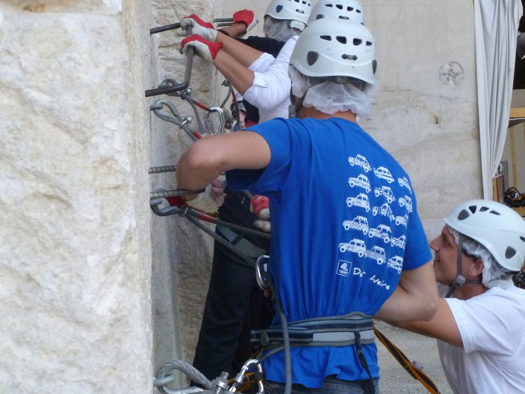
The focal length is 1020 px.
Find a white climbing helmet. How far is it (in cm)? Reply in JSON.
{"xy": [336, 50], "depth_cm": 270.4}
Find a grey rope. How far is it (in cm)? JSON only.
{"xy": [223, 241], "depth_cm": 309.5}
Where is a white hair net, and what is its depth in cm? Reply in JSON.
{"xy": [333, 93], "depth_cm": 268.7}
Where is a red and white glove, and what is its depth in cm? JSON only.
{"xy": [201, 47], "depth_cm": 350.0}
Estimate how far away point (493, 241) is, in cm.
329.8
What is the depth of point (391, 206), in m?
2.607
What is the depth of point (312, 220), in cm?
251.7
